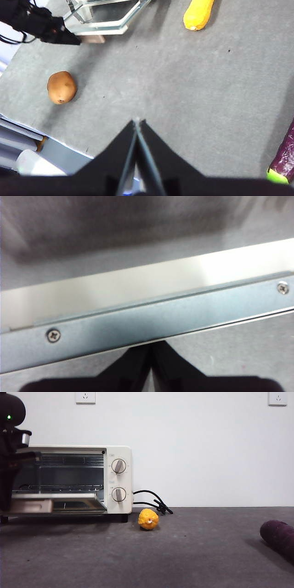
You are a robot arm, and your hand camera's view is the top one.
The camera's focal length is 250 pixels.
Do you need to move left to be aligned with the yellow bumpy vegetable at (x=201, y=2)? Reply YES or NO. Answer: NO
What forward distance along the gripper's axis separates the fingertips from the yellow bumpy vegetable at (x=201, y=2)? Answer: around 38.3 centimeters
